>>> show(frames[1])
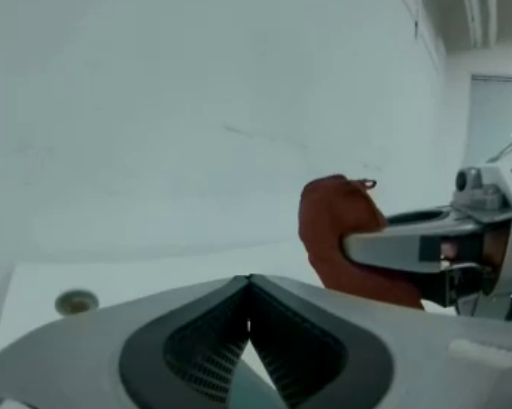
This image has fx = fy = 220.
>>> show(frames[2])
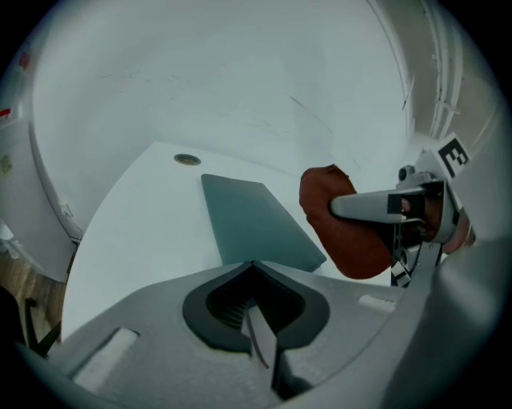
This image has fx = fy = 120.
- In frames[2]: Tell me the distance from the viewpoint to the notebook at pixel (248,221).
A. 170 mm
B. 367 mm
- A
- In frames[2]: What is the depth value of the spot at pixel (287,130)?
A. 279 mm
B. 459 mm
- B
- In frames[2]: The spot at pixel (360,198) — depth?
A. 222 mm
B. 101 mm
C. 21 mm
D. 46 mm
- B
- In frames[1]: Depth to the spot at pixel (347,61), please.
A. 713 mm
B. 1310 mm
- A
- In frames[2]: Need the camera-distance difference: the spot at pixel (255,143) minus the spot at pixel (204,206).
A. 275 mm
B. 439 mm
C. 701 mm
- A
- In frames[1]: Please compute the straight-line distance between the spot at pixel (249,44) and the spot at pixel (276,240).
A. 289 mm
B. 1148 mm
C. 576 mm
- C
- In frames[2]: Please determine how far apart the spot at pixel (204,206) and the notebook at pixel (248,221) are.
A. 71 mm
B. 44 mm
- A
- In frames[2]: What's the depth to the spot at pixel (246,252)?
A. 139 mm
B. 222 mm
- A
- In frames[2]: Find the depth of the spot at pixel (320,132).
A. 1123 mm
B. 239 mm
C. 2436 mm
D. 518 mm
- D
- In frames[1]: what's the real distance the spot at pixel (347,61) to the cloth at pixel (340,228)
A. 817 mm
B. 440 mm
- A
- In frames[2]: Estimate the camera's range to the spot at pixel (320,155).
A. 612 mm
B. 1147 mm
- A
